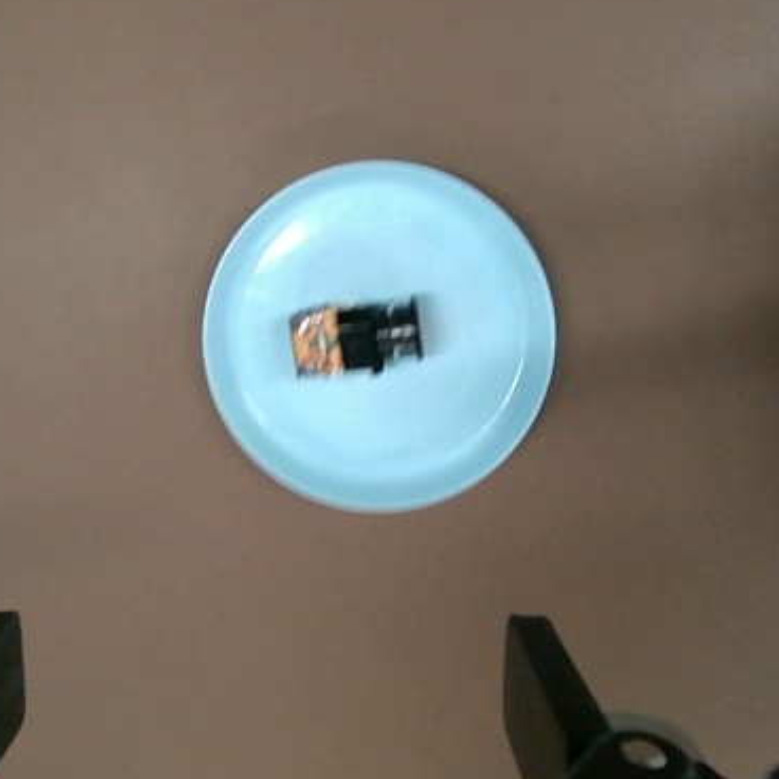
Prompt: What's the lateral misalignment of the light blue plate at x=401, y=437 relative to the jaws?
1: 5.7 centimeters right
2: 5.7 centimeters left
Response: 1

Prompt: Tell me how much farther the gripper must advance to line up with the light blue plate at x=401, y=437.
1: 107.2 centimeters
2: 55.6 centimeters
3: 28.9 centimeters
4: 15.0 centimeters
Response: 3

